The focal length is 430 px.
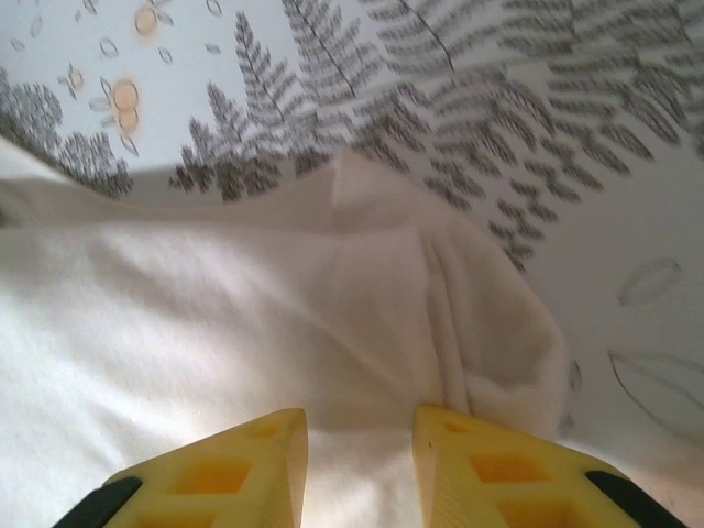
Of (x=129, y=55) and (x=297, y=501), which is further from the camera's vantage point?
(x=129, y=55)

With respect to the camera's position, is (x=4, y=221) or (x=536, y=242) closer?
(x=536, y=242)

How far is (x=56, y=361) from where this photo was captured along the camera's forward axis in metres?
0.128

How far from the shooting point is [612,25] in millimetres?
86

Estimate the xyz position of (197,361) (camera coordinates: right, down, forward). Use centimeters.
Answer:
(-4.2, 2.6, 11.3)

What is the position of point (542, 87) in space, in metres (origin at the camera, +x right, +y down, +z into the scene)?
(0.041, -0.038, 0.092)

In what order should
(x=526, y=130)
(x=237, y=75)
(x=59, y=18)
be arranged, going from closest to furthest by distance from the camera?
(x=526, y=130) < (x=237, y=75) < (x=59, y=18)

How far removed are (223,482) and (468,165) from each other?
81mm

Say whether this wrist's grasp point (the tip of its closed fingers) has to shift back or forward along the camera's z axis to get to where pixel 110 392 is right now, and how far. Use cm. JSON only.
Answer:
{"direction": "forward", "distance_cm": 2.9}

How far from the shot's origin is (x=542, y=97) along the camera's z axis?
92mm

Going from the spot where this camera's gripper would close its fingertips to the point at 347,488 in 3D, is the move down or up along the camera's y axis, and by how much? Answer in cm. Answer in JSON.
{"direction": "down", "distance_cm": 1.9}

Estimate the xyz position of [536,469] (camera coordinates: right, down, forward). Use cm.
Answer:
(2.9, 3.2, 6.7)

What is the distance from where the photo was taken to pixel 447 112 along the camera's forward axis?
0.329 feet

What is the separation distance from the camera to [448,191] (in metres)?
0.101

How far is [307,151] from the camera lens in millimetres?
115

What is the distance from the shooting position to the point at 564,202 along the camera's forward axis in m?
0.092

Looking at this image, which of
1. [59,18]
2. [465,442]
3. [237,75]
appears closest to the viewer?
[465,442]

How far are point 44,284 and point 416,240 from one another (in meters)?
0.112

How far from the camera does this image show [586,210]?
9.0 centimetres

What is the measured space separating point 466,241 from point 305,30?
7.0cm

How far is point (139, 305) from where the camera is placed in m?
0.118

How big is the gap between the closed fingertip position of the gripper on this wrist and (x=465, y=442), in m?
0.027

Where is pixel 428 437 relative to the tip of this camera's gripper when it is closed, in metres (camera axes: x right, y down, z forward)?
(0.012, -0.004, -0.015)

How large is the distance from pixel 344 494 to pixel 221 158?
3.81 inches

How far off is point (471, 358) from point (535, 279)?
0.90 inches

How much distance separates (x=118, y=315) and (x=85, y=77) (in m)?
0.087

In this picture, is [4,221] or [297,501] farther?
[4,221]
